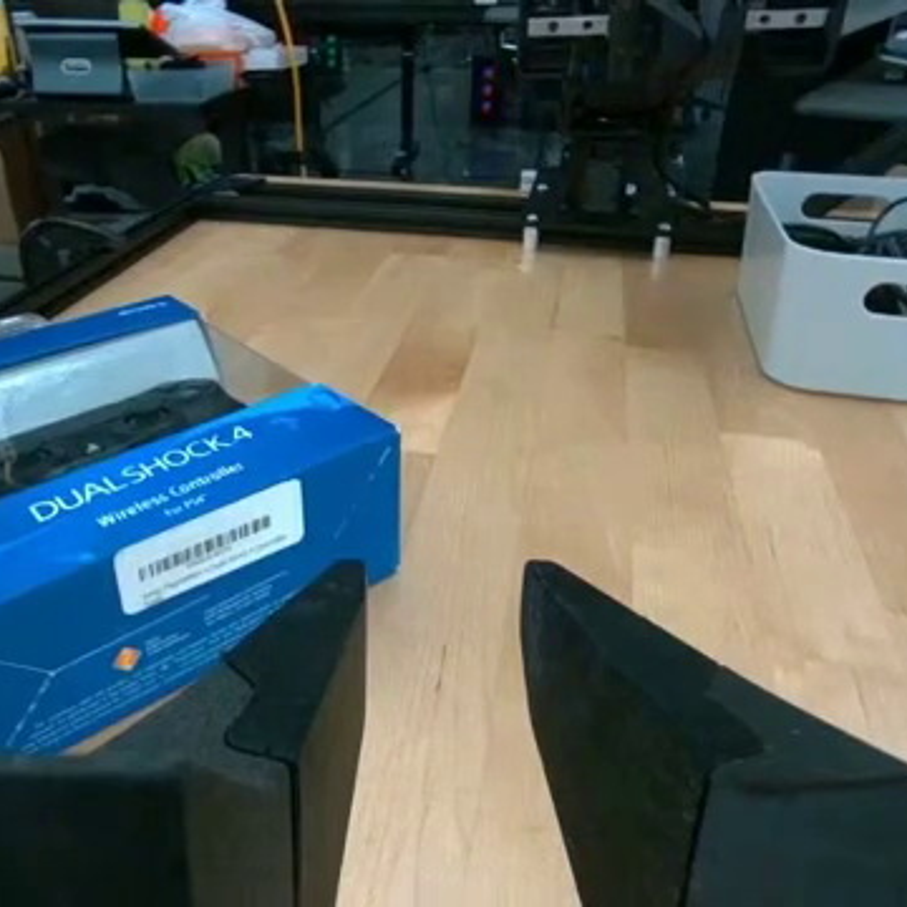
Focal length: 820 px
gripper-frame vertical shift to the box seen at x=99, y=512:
Down 46 mm.
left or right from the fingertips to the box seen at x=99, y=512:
Left.
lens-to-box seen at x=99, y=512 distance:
254 mm.
